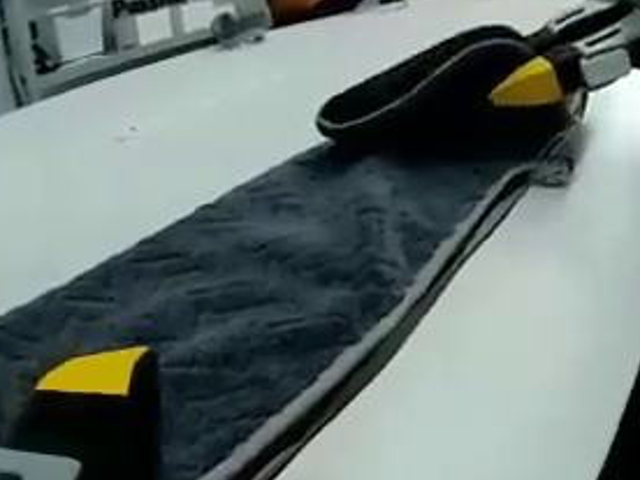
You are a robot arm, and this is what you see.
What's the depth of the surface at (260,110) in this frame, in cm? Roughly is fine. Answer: 59 centimeters
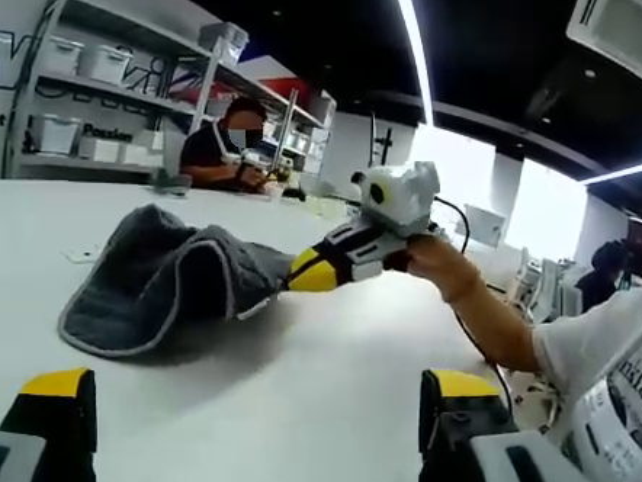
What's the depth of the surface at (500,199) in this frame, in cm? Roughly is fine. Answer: 530 centimeters
